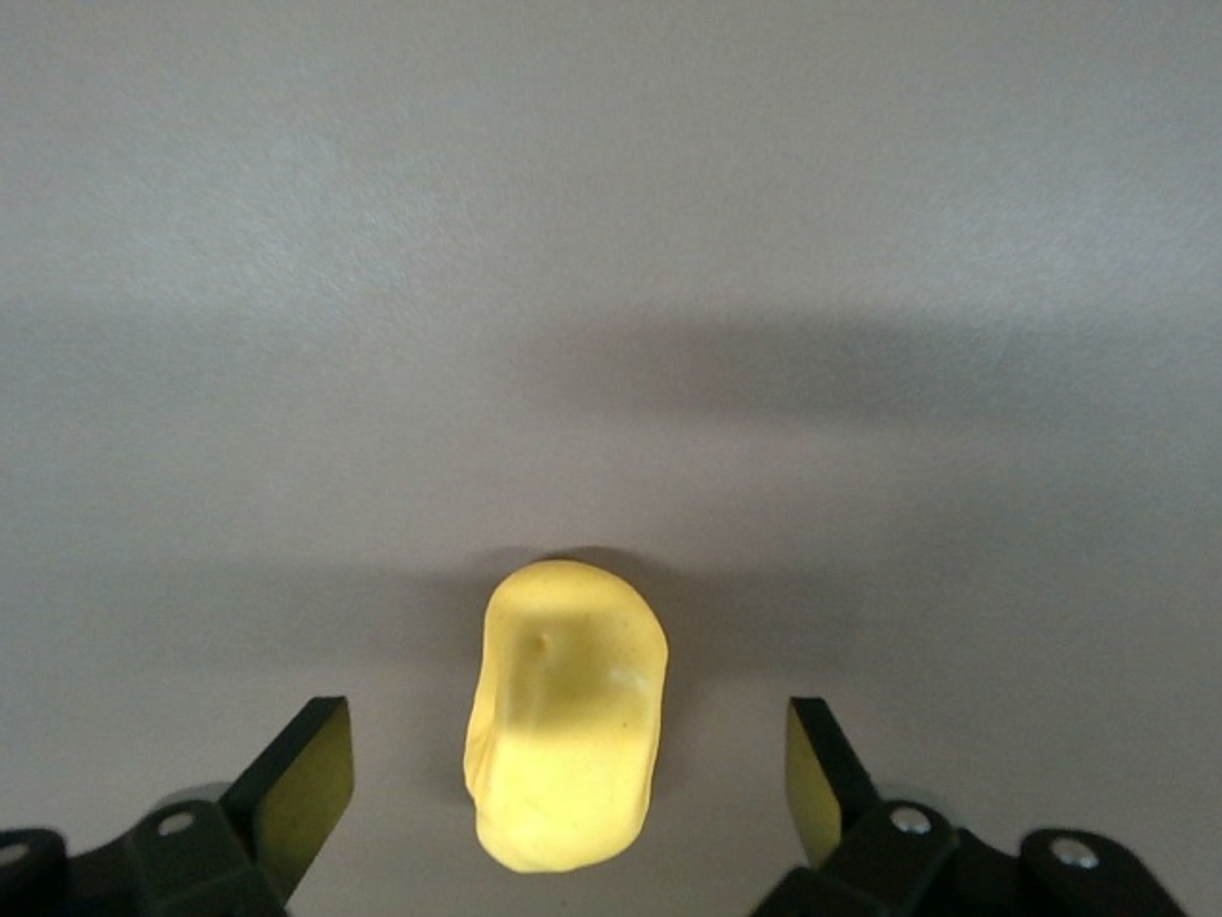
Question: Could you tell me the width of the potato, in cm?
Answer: 5.0 centimeters.

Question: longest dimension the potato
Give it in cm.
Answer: 8.1 centimeters.

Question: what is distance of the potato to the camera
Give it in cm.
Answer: 18.5 centimeters.

